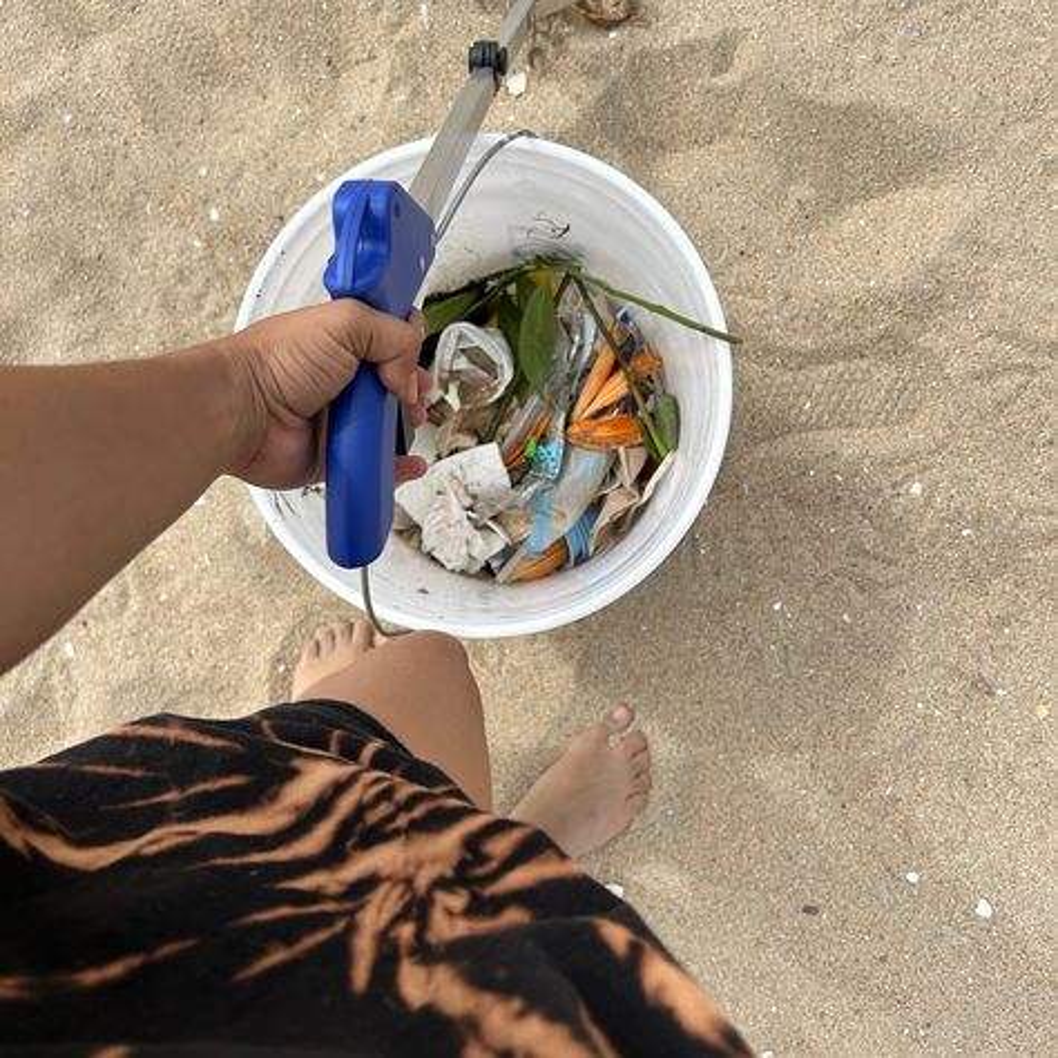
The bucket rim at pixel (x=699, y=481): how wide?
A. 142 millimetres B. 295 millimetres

B.

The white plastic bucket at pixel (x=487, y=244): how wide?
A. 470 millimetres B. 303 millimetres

B.

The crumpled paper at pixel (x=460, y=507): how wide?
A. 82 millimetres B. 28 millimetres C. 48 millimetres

A.

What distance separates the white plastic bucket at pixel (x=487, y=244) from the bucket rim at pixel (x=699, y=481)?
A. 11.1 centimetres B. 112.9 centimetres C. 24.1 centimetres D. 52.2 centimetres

C.

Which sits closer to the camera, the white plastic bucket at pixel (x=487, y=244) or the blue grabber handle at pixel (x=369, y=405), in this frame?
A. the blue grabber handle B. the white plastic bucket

A.

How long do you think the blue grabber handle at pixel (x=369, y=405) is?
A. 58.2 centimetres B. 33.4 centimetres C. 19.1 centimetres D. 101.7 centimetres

C.

